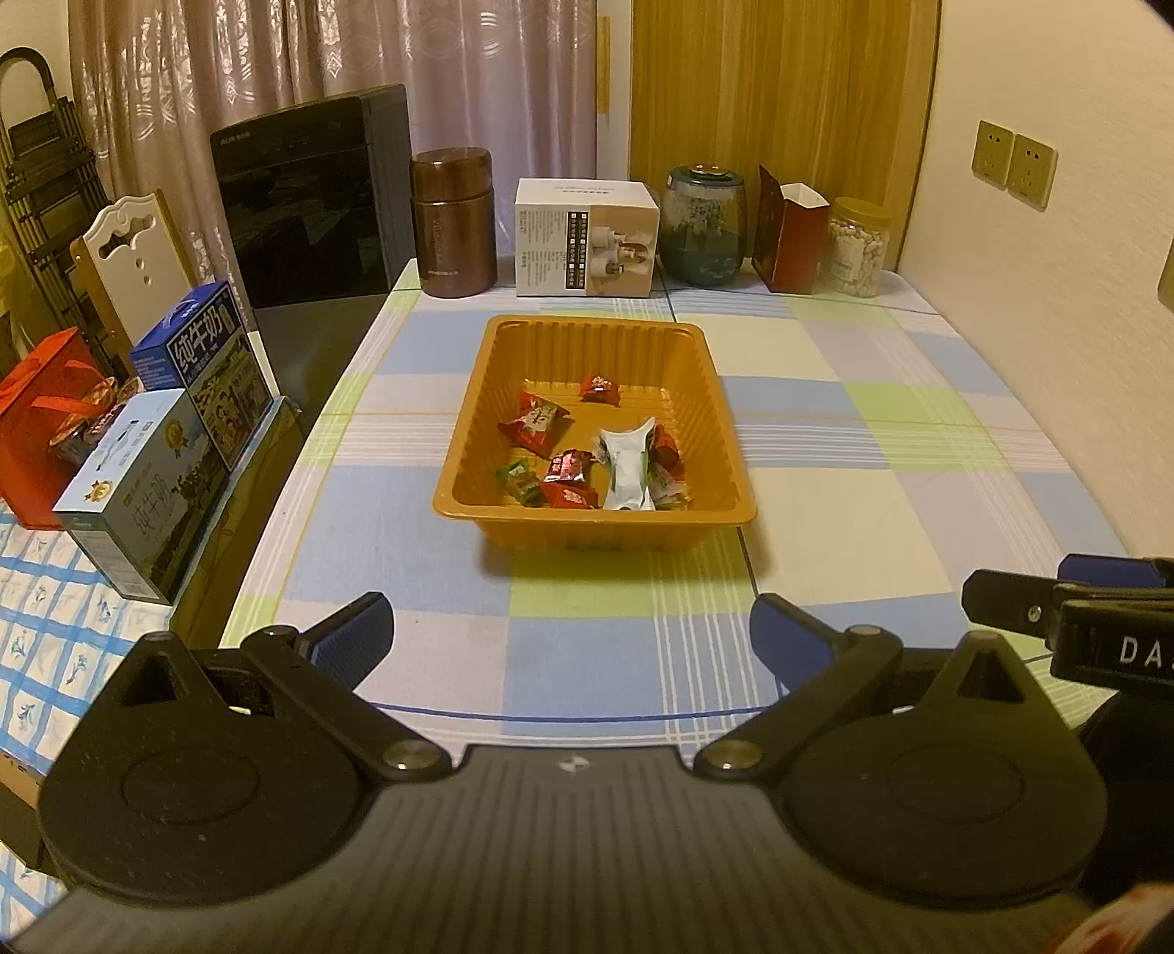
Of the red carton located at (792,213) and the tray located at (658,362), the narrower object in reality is the red carton.
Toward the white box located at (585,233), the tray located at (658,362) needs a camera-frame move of 7.1 centimeters left, 18.7 centimeters up and 10.2 centimeters forward.
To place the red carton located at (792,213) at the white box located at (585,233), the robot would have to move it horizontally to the left in the image.
